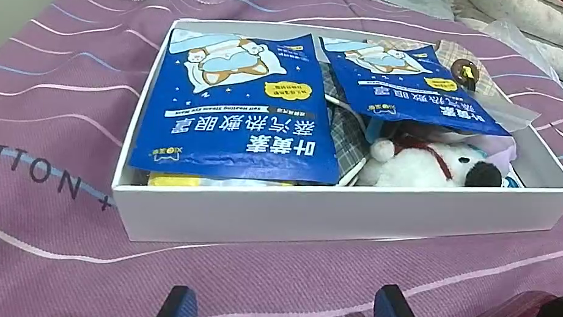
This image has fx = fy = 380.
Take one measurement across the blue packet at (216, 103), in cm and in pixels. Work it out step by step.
Real size ≈ 10.0 cm
Endpoints: (147, 99), (326, 110)
Apparent size = √((326 − 147)² + (110 − 99)²) = 179 px
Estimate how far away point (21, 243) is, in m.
0.141
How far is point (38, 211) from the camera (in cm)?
15.3
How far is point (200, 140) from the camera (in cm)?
17.7
